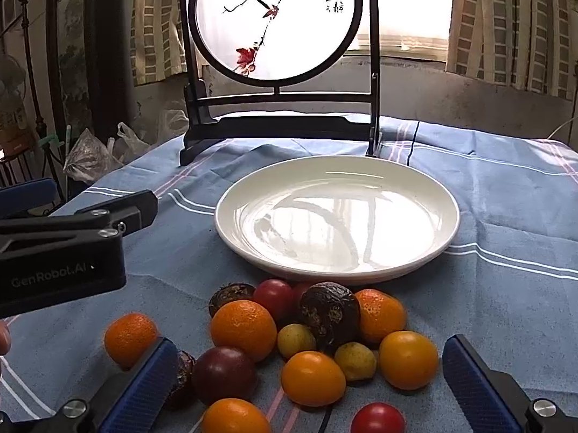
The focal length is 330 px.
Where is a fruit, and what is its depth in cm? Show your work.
Pixel: (309, 358)
Opposite edges: (280, 379), (346, 379)
Apparent size = 346 - 280 = 66 px
Physical size ≈ 3.9 cm
Depth = focal length × physical size / apparent size = 330 × 3.9 / 66 = 19.5 cm
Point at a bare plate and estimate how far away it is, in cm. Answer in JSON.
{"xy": [444, 213], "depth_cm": 33.3}
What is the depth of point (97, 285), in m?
0.093
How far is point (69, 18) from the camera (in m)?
1.068
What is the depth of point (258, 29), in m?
0.468
